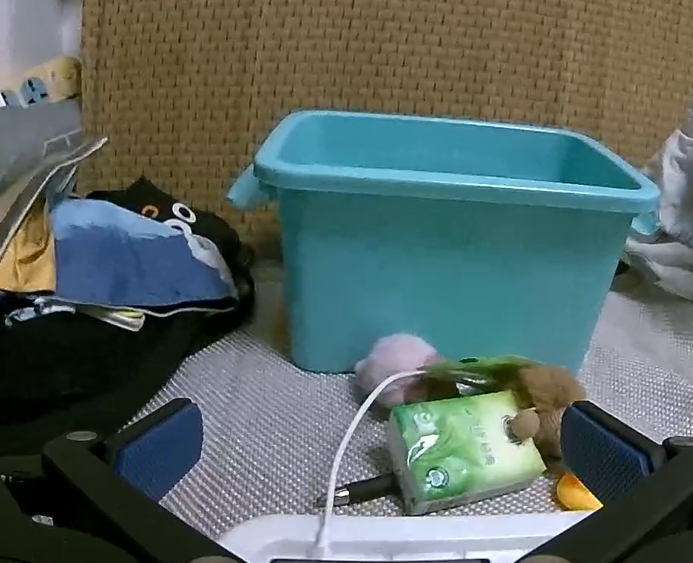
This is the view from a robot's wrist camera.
Is the surface at column 378, row 403 nearer than 23 cm to the camera or not? Return a boolean.
False
Give me the depth of the surface at column 167, row 27.
55.0 cm.
How far into the scene is the surface at column 534, row 523, counting from the camera?
24.8 cm.
Now find how far the surface at column 378, row 403 is from the surface at column 313, row 311.
7.5 cm.
